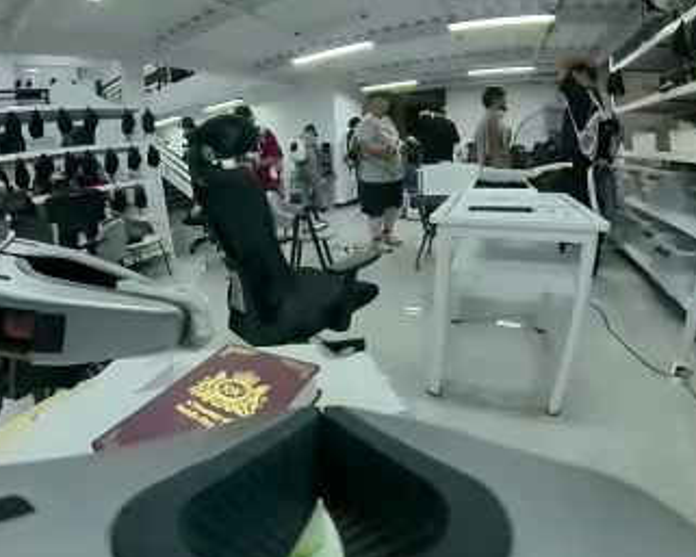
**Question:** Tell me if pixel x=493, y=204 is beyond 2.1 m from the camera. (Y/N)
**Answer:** N

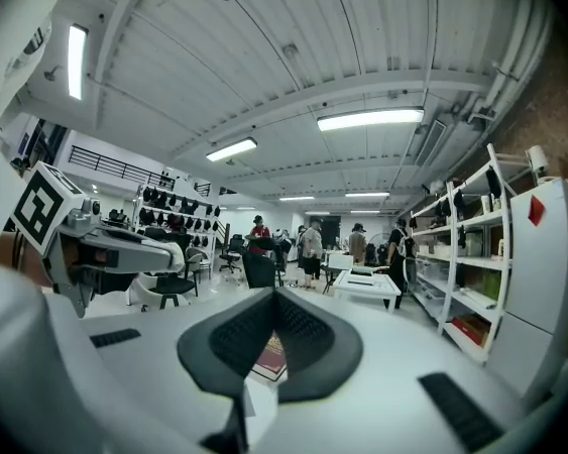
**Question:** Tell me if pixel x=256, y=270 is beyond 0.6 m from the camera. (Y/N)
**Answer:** Y

